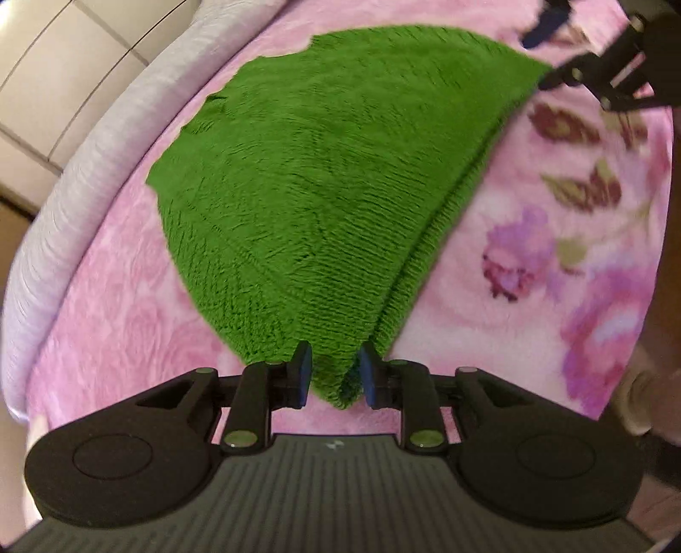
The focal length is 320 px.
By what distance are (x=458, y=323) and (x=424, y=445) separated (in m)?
0.114

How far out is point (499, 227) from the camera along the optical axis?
6.73 inches

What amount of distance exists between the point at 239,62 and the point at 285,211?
0.540 m

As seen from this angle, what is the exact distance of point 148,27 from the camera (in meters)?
1.229

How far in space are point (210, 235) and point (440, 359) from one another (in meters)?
0.216

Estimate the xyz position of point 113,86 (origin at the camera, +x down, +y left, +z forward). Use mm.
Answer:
(-1090, 1293, 1286)

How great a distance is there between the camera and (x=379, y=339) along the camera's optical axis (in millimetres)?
174

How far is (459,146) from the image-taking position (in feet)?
0.636

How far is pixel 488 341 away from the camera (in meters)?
0.151

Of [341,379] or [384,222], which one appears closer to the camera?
[341,379]

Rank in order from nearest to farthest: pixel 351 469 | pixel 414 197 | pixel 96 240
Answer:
1. pixel 351 469
2. pixel 414 197
3. pixel 96 240

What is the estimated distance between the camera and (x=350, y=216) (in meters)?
0.201

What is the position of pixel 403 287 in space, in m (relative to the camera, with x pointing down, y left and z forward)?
(0.008, -0.039, 0.180)

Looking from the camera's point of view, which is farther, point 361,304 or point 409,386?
point 361,304

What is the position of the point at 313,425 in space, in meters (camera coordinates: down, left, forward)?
(0.091, 0.013, 0.177)

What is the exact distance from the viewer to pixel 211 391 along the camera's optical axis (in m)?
0.085

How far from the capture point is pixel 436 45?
24.2 cm

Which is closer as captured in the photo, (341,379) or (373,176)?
(341,379)

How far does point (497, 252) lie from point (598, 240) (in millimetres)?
66

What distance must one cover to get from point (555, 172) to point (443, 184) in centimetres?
7.9

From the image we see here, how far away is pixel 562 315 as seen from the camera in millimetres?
135

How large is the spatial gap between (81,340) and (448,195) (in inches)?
22.73

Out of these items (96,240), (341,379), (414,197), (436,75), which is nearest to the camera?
(341,379)
